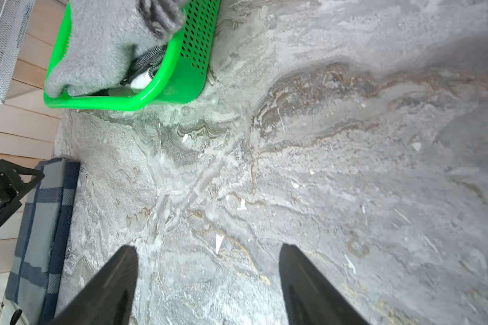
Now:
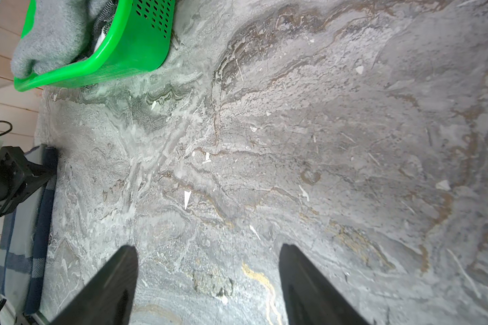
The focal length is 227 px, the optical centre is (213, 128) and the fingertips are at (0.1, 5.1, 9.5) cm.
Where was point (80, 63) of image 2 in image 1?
[122, 100]
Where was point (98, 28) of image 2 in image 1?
[141, 66]
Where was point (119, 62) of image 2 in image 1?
[157, 98]
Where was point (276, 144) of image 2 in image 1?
[320, 206]
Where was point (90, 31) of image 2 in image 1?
[131, 66]
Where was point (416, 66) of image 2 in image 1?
[482, 155]
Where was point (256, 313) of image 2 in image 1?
out of view
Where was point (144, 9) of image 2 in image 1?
[187, 49]
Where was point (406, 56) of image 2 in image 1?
[471, 142]
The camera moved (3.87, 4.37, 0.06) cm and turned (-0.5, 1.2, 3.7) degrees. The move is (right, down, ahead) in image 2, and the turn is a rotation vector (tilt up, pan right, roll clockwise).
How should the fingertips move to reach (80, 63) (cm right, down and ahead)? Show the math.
Match in image 1: (122, 100)
Lens distortion: small, but non-square pixels can throw off triangulation
Estimated depth ≈ 25.7 cm
Right of the camera ≈ -15.0 cm
Down from the camera ≈ -6.8 cm
Offset = (right, down, depth) − fingertips = (-15.0, -6.8, 25.7) − (0.1, 5.1, 9.5) = (-15.1, -11.9, 16.2) cm
Would closing now pinch that exact spot? no
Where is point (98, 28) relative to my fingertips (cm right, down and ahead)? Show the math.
Match in image 1: (141, 66)
Lens distortion: small
With the camera's turn undone = (141, 66) rotated by (0.5, -1.2, -3.7) degrees = (132, 68)
Disparity in y = 68 − 28 = 40 px
Pixels from centre = 68 − 128 = -60 px
Depth = (focal length × move down − pixels from centre × move ahead) ÷ disparity = (227 × 4.37 − (-60) × 0.06) ÷ 40 = (991.99 − (-3.6)) ÷ 40 = 995.59 ÷ 40 = 24.9 cm
Right of the camera ≈ -12.6 cm
Down from the camera ≈ -10.3 cm
Offset = (right, down, depth) − fingertips = (-12.6, -10.3, 24.9) − (0.1, 5.1, 9.5) = (-12.7, -15.4, 15.4) cm
Would closing now pinch that exact spot? no
